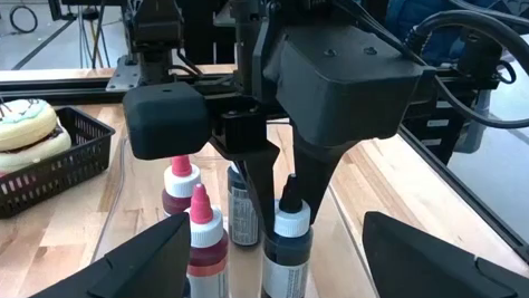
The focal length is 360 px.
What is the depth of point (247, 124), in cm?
19.8
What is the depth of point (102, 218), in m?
0.374
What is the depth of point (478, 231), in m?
0.367
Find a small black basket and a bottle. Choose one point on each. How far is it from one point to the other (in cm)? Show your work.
Small black basket: at (11, 193), depth ≈ 35.8 cm
Bottle: at (289, 243), depth ≈ 23.9 cm
Difference across the image ≈ 26.4 cm
Depth difference = 35.8 − 23.9 = 11.9 cm
Straight-line distance = √(difference across the image² + depth difference²) = √(26.4² + 11.9²) = 29.0 cm
